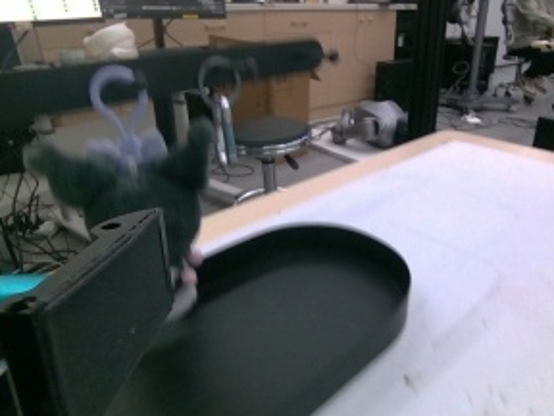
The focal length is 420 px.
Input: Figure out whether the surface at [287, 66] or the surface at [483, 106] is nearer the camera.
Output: It's the surface at [287, 66].
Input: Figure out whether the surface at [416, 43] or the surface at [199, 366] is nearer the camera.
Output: It's the surface at [199, 366].
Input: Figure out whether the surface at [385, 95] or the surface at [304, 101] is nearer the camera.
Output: It's the surface at [304, 101].
